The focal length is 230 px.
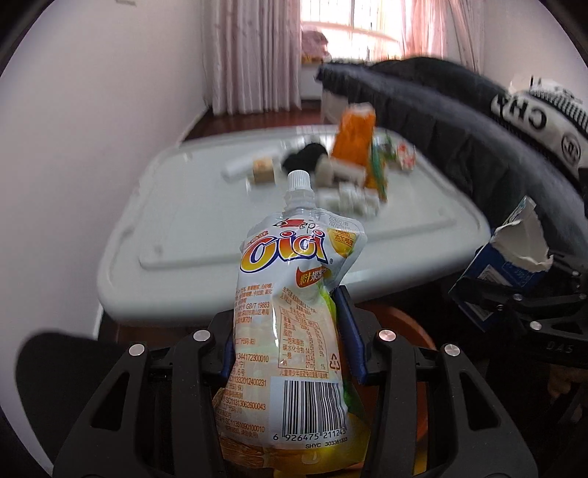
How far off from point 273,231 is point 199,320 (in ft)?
0.553

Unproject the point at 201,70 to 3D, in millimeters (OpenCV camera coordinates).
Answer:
(-809, -1447, 1416)

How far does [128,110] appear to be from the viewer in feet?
1.942

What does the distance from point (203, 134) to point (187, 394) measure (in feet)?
6.136

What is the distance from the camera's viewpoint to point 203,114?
5.469 feet

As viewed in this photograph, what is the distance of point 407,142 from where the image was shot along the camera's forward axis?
531mm

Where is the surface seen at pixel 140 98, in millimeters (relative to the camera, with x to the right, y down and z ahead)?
(-672, -609, 658)

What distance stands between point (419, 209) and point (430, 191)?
0.081 meters

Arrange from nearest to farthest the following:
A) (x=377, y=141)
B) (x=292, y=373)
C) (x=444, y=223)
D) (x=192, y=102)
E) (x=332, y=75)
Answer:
1. (x=292, y=373)
2. (x=444, y=223)
3. (x=377, y=141)
4. (x=332, y=75)
5. (x=192, y=102)

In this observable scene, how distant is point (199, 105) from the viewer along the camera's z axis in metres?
1.533

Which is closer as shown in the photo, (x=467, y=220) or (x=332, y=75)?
(x=467, y=220)

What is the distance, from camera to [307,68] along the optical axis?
66.00 inches

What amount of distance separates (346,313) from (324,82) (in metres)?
1.409

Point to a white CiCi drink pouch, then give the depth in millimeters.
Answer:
[294, 316], 80 millimeters

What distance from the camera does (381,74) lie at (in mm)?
701

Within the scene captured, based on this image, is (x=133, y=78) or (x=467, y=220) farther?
(x=133, y=78)

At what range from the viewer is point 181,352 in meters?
0.063

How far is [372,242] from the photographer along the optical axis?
0.287m
